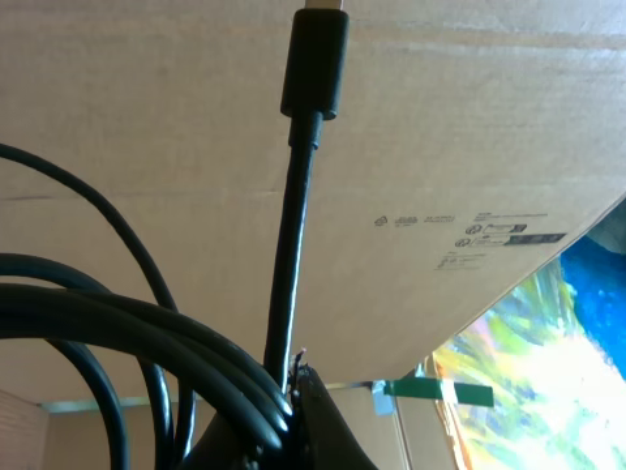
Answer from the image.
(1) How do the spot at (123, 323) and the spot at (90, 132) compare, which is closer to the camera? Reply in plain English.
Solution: Of the two, the spot at (123, 323) and the spot at (90, 132), the one nearest the camera is the spot at (123, 323).
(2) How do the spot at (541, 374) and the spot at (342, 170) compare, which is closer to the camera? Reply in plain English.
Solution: Of the two, the spot at (541, 374) and the spot at (342, 170), the one nearest the camera is the spot at (342, 170).
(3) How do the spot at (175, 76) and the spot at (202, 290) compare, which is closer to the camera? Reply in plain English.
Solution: Of the two, the spot at (175, 76) and the spot at (202, 290), the one nearest the camera is the spot at (175, 76).
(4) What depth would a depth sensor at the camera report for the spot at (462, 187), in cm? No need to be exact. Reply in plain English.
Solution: As far as I can tell, the spot at (462, 187) is 35 cm from the camera.
